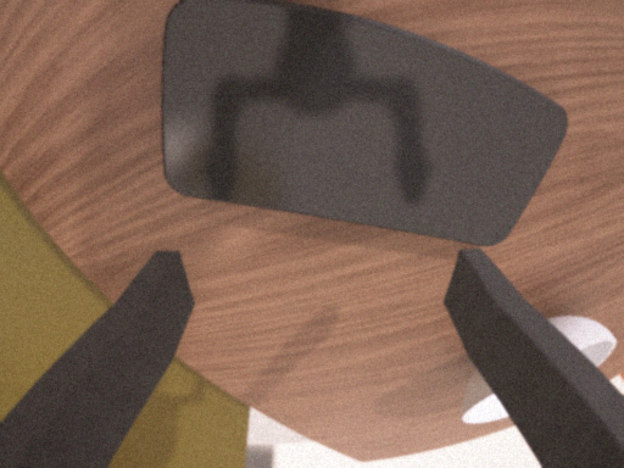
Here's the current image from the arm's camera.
In this picture, how far from the camera is the phone at <347, 121>? Report lengths in m.
0.087 meters.
Tell me how far into the scene the spot at <564, 152> sits, measured from the camera. Report lengths in m.
0.097 meters.
Need depth of the spot at <327, 435> from the camera. Report lengths in m.
0.357 meters.
What's farther from the viewpoint: the spot at <266, 120> or the spot at <238, 374>?
The spot at <238, 374>.
